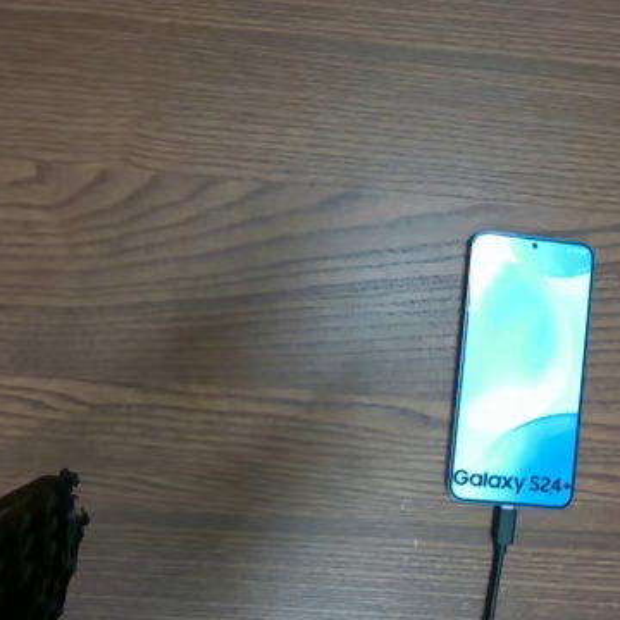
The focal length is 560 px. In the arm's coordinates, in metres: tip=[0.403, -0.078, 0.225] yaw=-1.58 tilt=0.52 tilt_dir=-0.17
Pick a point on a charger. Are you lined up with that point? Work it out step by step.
Charger: pixel (498, 538)
Where the gripper would land: (305, 390)
Offset right in the image ≈ 0.114 m
Offset up in the image ≈ -0.085 m
Image right, in the arm's axes = (cos(yaw), sin(yaw)) = (cos(-1.58), sin(-1.58)) = (-0.009, -1.000)
Image up, in the arm's axes = (-sin(yaw), cos(yaw)) = (1.000, -0.009)
Move = offset right · image right + offset up · image up = 0.114 · (-0.009, -1.000) + (-0.085) · (1.000, -0.009) = (-0.086, -0.113) m
Target = tip + move = (0.403, -0.078) + (-0.086, -0.113) = (0.317, -0.191) m
Length of the move = √((-0.086)² + (-0.113)²) = 0.142 m
Lined up (within 0.02 m)? 0.142 ≥ 0.02, so no
